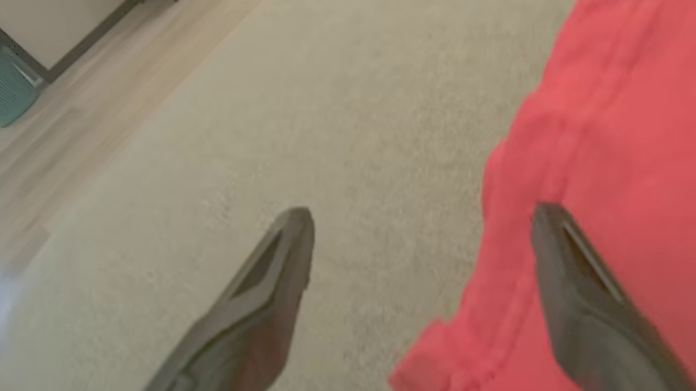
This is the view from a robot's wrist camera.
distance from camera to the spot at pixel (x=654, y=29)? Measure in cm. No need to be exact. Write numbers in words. Eighteen centimetres.
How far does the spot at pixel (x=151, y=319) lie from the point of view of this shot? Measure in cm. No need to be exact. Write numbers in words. Twenty-six centimetres.
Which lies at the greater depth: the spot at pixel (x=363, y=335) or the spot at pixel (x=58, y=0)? The spot at pixel (x=58, y=0).
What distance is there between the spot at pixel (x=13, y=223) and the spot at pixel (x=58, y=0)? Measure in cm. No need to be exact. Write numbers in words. Ninety-five centimetres.
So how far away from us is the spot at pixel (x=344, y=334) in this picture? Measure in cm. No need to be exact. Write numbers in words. Nineteen centimetres.
